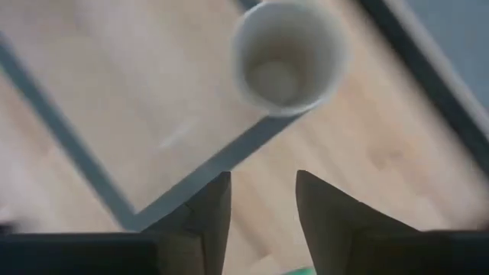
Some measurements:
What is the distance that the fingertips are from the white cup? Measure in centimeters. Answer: 19
